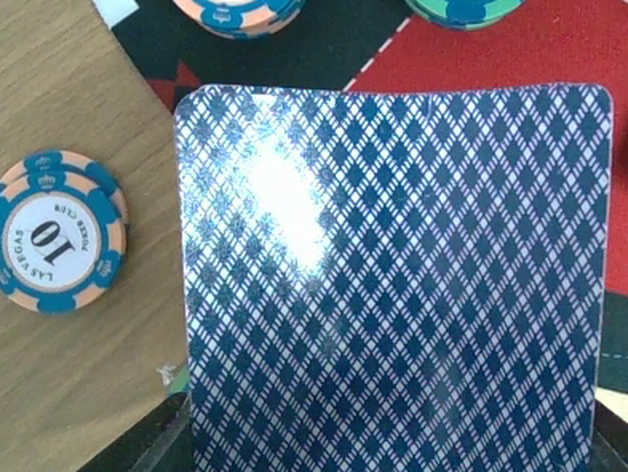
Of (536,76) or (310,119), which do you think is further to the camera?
(536,76)

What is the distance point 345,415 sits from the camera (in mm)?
79

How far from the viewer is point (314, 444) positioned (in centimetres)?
8.0

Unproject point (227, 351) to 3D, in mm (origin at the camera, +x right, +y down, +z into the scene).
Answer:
(-10, 14, 79)

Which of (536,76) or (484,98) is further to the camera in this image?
(536,76)

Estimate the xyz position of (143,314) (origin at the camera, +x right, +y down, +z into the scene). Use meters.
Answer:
(-0.049, 0.022, 0.187)

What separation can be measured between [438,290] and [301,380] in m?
0.020

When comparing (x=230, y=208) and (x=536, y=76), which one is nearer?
(x=230, y=208)

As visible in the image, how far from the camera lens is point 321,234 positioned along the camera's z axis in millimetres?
74

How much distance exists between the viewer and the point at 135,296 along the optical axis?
0.187 m

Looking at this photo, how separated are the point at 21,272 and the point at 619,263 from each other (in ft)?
0.549

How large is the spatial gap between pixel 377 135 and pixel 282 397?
34 mm

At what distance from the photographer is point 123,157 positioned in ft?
0.609

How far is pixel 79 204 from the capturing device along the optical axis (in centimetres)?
18.1

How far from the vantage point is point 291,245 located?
0.246ft

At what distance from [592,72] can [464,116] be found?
0.119 metres

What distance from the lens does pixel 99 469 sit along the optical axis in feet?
0.238

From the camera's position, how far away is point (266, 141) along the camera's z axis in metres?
0.072

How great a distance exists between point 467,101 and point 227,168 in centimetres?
2.9

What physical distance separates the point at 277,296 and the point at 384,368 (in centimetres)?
1.6

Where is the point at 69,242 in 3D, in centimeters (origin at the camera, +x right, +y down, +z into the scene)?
(-6.8, 0.2, 18.2)
